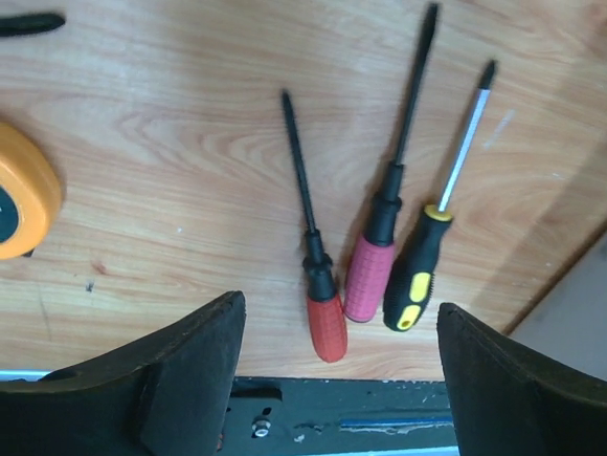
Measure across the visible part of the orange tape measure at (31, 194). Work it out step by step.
True size: about 4.5 cm
Edge pixels: (31, 139), (31, 252)
Size in the image = 252 - 139 = 113 px
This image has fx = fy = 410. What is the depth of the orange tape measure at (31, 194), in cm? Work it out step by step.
Depth = focal length * true size / size in the image = 410 * 4.5 / 113 = 16.3 cm
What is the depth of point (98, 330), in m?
0.231
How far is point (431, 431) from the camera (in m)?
0.413
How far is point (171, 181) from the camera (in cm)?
18.2
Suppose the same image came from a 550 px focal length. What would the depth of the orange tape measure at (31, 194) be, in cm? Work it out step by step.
Depth = focal length * true size / size in the image = 550 * 4.5 / 113 = 21.9 cm
